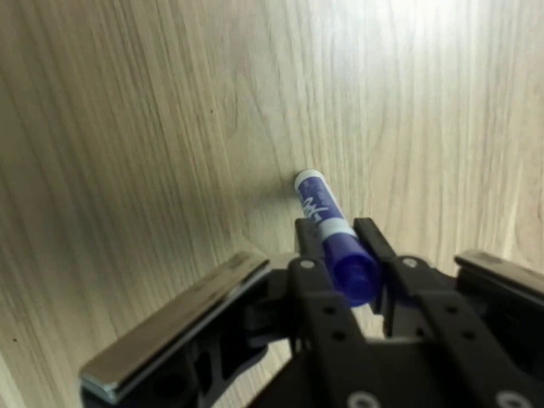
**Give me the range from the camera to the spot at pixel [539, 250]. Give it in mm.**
276 millimetres from the camera.

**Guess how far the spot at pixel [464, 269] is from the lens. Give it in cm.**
It's roughly 12.2 centimetres from the lens.

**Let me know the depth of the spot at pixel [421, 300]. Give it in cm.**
Depth: 10.1 centimetres.

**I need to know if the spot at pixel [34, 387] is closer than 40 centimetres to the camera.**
yes

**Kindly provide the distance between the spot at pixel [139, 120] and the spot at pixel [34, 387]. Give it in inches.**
Somewhere around 7.9 inches.

